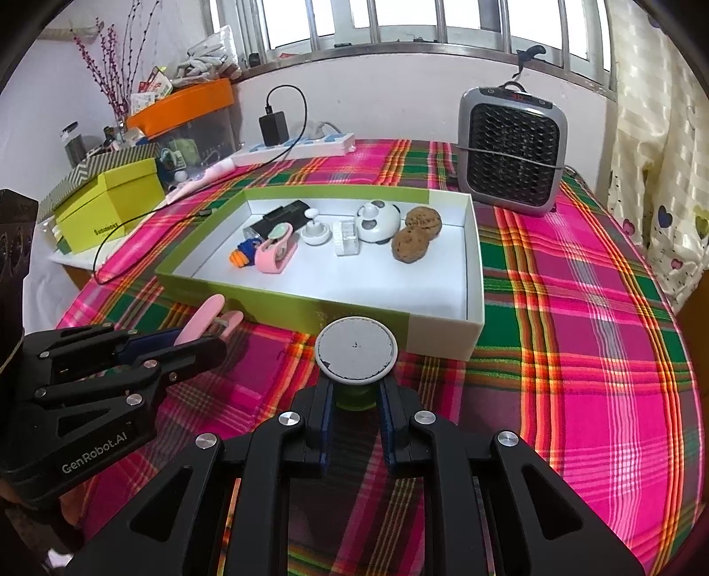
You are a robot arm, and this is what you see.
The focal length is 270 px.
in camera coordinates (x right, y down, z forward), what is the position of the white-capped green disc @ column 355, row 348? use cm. 0.1, 2.1, 10.8
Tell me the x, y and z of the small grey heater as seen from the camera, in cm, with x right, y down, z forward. 15.0, -15.7, 19.3
